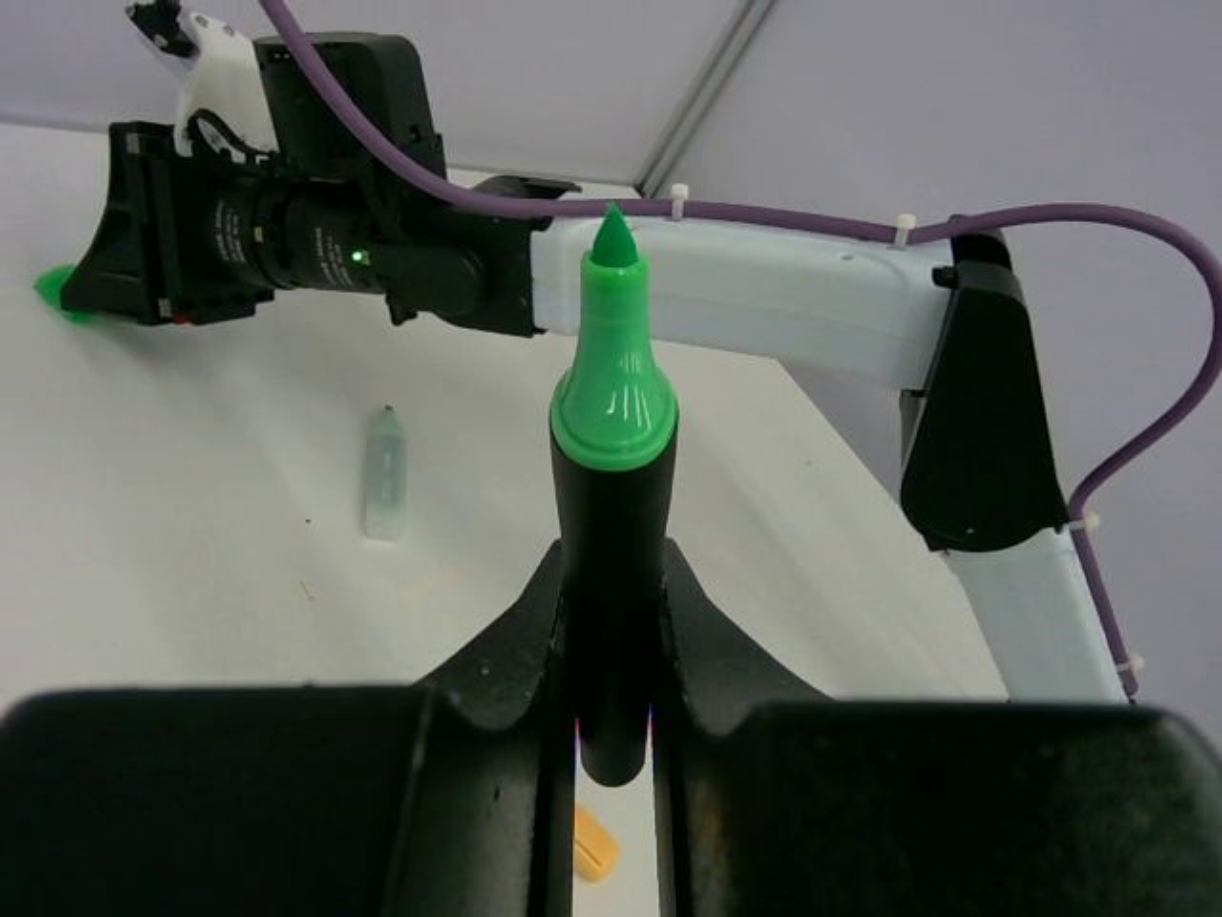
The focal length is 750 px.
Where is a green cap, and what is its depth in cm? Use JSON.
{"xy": [613, 402], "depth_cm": 8.9}
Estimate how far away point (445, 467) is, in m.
0.504
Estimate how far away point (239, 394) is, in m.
0.458
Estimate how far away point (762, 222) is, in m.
0.333
